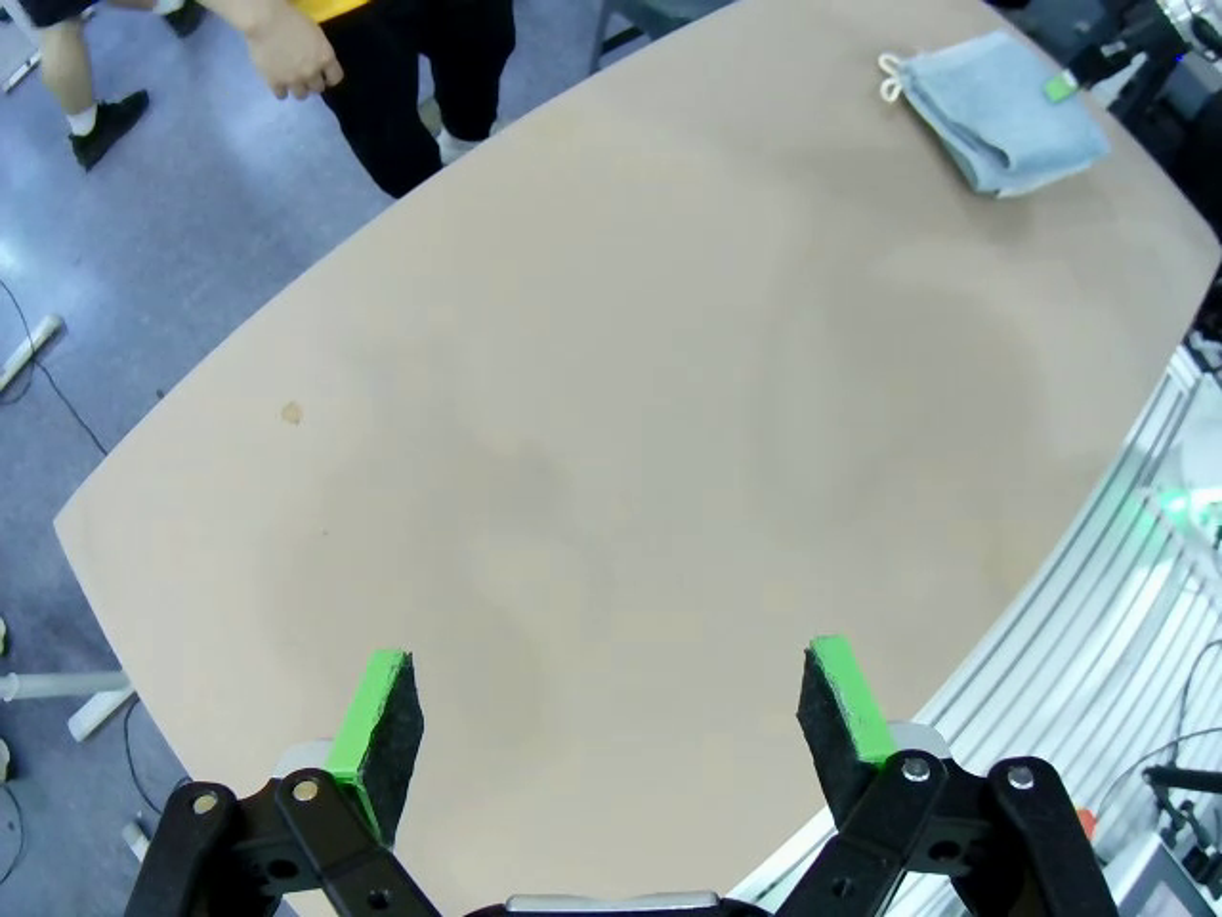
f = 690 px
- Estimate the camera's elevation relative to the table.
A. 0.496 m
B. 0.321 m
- A. 0.496 m
